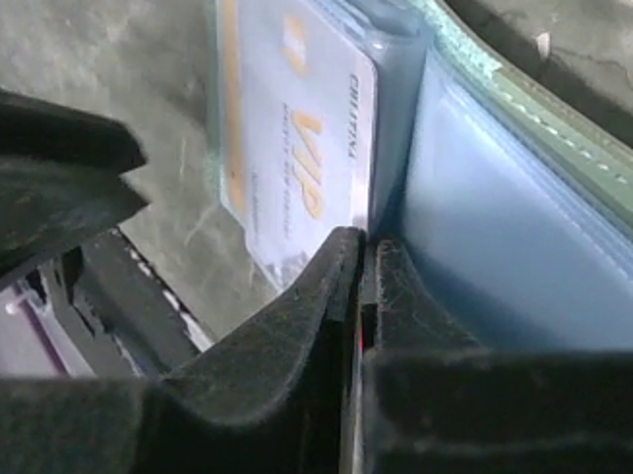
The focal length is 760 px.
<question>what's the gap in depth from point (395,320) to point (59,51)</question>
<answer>212 mm.</answer>
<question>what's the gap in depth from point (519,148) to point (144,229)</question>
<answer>186 mm.</answer>
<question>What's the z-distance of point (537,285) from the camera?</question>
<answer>122 mm.</answer>
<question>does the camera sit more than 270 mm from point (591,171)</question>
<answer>No.</answer>
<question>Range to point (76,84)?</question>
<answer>308 mm.</answer>
